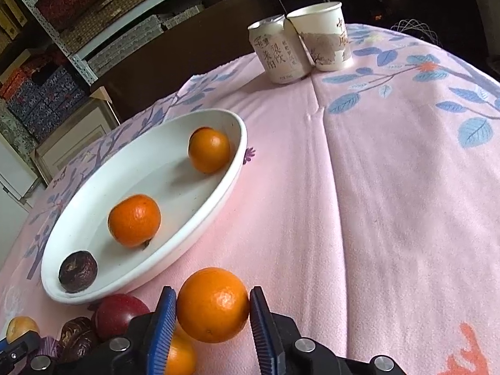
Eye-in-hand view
how wide would u say the small orange at <135, 219> is
Answer:
44 mm
Please identify which of the drink can at <278, 46> and the paper cup at <319, 24> is nearest the camera.
Answer:
the paper cup
